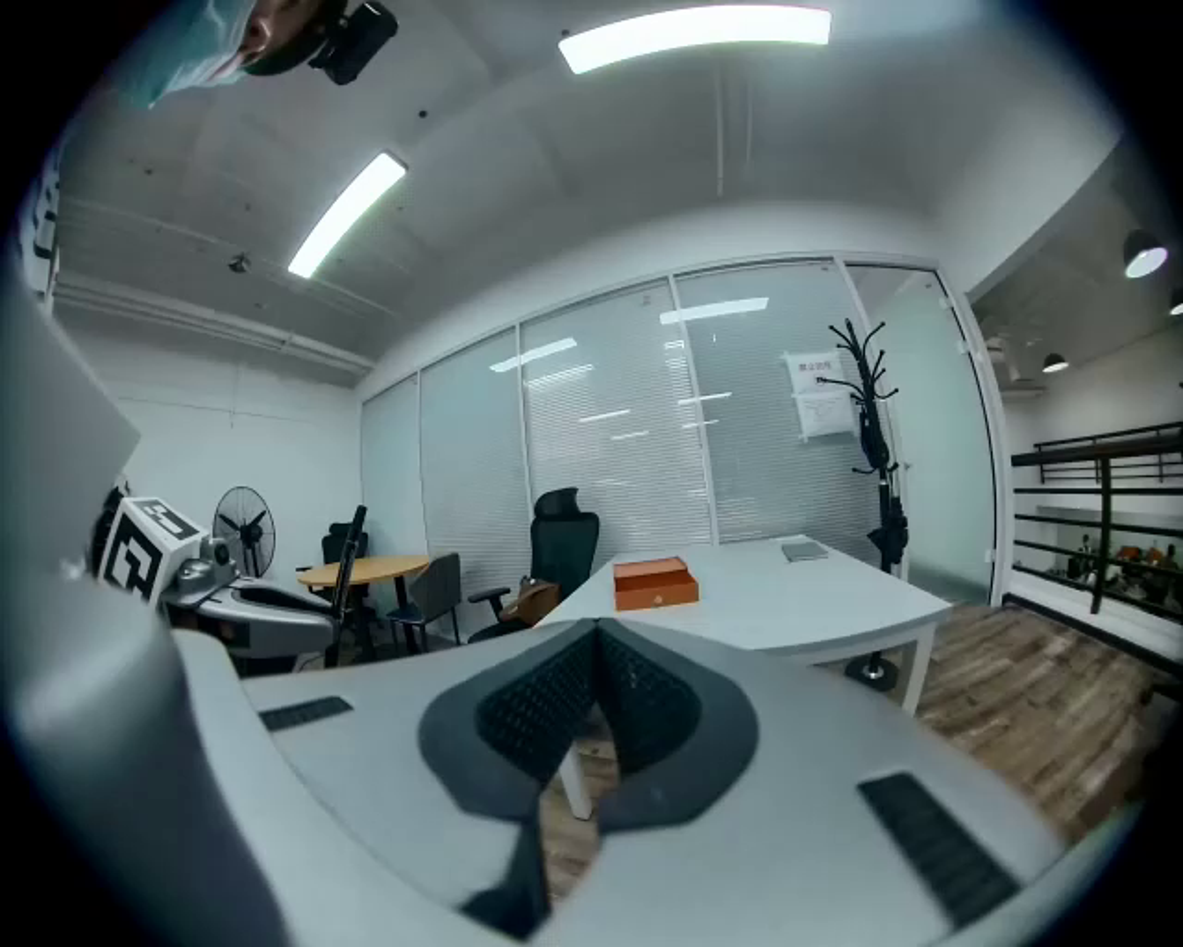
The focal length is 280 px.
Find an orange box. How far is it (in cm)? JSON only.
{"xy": [671, 590], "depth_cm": 73.8}
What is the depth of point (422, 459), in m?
2.188
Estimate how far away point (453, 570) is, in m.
1.755
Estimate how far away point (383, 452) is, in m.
2.418
